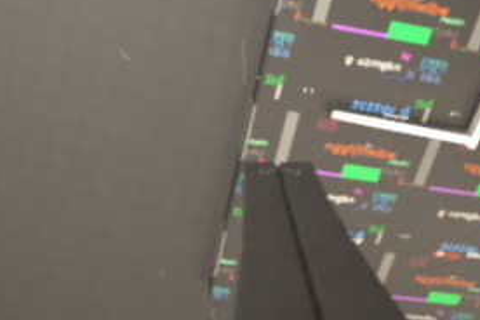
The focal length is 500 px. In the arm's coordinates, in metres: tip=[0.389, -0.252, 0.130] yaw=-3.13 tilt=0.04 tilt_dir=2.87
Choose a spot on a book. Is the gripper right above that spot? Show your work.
Book: pixel (454, 2)
Spot straight below the gripper: (235, 41)
Offset right in the image ≈ 0.085 m
Offset up in the image ≈ 0.019 m
Image right, in the arm's axes = (cos(yaw), sin(yaw)) = (cos(-3.13), sin(-3.13)) = (-1.000, -0.012)
Image up, in the arm's axes = (-sin(yaw), cos(yaw)) = (0.012, -1.000)
Move = offset right × image right + offset up × image up = 0.085 × (-1.000, -0.012) + 0.019 × (0.012, -1.000) = (-0.085, -0.020) m
Target = tip + move = (0.389, -0.252) + (-0.085, -0.020) = (0.304, -0.272) m
Distance to move = √((-0.085)² + (-0.020)²) = 0.087 m
Lined up (within 0.02 m)? 0.087 ≥ 0.02, so no
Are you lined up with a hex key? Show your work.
Hex key: pixel (423, 127)
Spot straight below the gripper: (235, 41)
Offset right in the image ≈ 0.080 m
Offset up in the image ≈ -0.033 m
Image right, in the arm's axes = (cos(yaw), sin(yaw)) = (cos(-3.13), sin(-3.13)) = (-1.000, -0.012)
Image up, in the arm's axes = (-sin(yaw), cos(yaw)) = (0.012, -1.000)
Move = offset right × image right + offset up × image up = 0.080 × (-1.000, -0.012) + (-0.033) × (0.012, -1.000) = (-0.080, 0.032) m
Target = tip + move = (0.389, -0.252) + (-0.080, 0.032) = (0.309, -0.220) m
Distance to move = √((-0.080)² + 0.032²) = 0.086 m
Lined up (within 0.02 m)? 0.086 ≥ 0.02, so no
